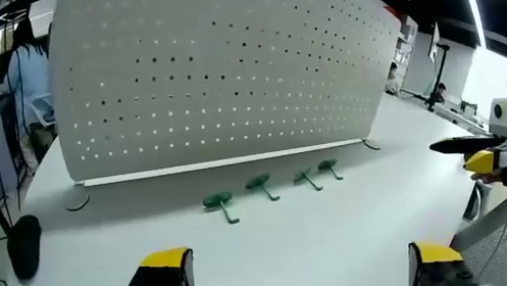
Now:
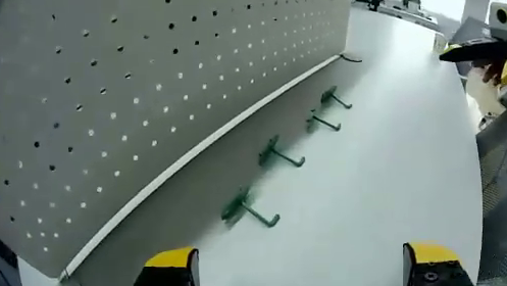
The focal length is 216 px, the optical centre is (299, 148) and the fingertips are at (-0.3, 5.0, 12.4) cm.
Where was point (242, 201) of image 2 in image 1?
[221, 201]
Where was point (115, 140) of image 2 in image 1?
[149, 130]
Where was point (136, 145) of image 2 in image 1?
[160, 140]
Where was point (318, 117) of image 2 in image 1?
[307, 177]
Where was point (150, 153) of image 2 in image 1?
[166, 150]
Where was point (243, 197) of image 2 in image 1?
[223, 200]
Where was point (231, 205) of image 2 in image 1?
[212, 198]
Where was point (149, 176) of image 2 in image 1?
[164, 163]
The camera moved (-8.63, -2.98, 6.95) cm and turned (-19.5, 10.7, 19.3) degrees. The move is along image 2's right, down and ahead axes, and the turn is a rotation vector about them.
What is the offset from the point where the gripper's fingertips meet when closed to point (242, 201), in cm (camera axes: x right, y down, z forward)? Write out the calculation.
Same point in image 1: (221, 201)
Lens distortion: small
Without the rotation = (221, 201) rotated by (19.5, -10.7, -19.3) degrees = (188, 159)
Disparity in x = 188 - 242 = -54 px
Pixels from centre = 188 - 299 = -111 px
Depth = (focal length * move right - pixels from centre * move ahead) / disparity = (216 * (-8.63) - (-111) * 6.95) / (-54) = (-1864.08 - (-771.45)) / (-54) = -1092.63 / (-54) = 20.2 cm
Right of the camera ≈ -5.6 cm
Down from the camera ≈ 5.2 cm
From the fingertips = (right, down, depth) - fingertips = (-5.6, 5.2, 20.2) - (-0.3, 5.0, 12.4) = (-5.3, 0.2, 7.8) cm
Would closing now pinch that exact spot? no
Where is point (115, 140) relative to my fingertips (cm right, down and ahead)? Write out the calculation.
Same point in image 1: (149, 130)
Lens distortion: too large to triangulate
Depth by eye ≈ 14.2 cm
Right of the camera ≈ -16.6 cm
Down from the camera ≈ -0.8 cm
From the fingertips = (right, down, depth) - fingertips = (-16.6, -0.8, 14.2) - (-0.3, 5.0, 12.4) = (-16.3, -5.8, 1.8) cm
Would closing now pinch that exact spot? no
